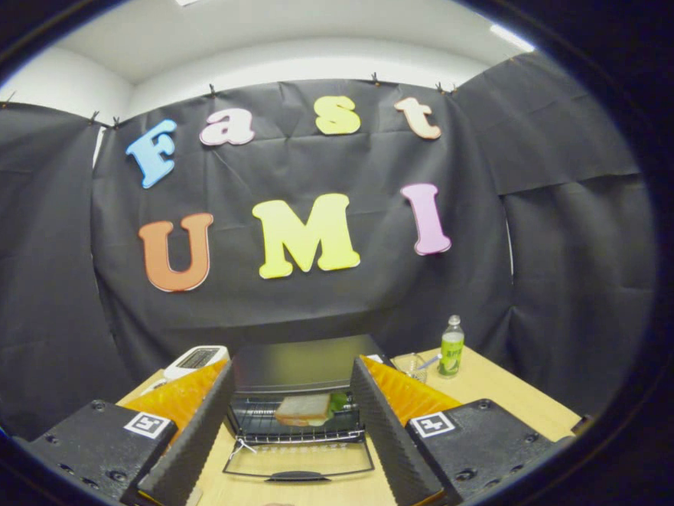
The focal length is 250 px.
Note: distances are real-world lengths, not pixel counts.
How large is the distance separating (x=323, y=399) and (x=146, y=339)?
0.74 m

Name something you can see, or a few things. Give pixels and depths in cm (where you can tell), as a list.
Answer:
- white gadget [194, 360]: 45.8 cm
- wire rack [293, 434]
- clear glass [414, 366]
- green-labelled bottle [451, 347]: 50.1 cm
- toaster oven [300, 388]: 31.3 cm

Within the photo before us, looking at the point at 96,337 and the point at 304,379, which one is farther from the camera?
the point at 96,337

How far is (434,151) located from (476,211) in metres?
0.31

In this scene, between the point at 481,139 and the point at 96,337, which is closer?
the point at 96,337

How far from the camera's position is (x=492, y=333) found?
843 mm

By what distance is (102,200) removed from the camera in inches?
25.89

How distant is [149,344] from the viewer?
25.80 inches

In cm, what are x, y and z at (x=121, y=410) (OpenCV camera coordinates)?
(-7.3, 6.4, 4.5)

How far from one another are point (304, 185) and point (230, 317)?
0.55m

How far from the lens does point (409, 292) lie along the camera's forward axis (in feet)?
2.60

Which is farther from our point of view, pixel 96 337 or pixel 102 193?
pixel 102 193

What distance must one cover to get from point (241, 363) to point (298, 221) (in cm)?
52.7

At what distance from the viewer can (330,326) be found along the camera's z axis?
73.5 cm

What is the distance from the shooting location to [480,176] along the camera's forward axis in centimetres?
90.1

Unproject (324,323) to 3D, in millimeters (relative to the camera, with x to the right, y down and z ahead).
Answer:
(-33, 244, 733)

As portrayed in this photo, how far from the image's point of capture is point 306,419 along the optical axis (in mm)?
300

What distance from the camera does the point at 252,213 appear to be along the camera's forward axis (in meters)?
0.77
